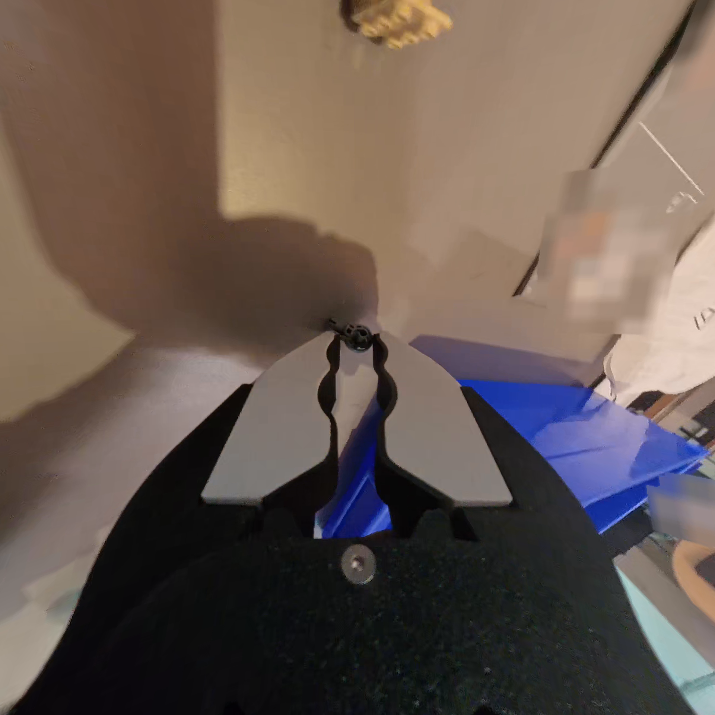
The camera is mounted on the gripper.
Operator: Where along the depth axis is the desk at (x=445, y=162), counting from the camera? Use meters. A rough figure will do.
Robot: The camera is 0.12 meters from the desk at (x=445, y=162).
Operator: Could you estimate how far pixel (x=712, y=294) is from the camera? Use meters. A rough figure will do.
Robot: About 0.26 meters from the camera.
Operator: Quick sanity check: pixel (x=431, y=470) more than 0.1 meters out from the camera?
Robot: no
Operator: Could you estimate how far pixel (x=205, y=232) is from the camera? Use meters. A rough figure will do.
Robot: Around 0.10 meters.
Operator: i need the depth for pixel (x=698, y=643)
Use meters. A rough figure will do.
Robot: 3.86 meters or so.
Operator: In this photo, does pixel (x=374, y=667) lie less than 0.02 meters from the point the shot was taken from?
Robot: no
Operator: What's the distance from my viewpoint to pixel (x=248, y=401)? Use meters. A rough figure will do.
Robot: Approximately 0.09 meters.
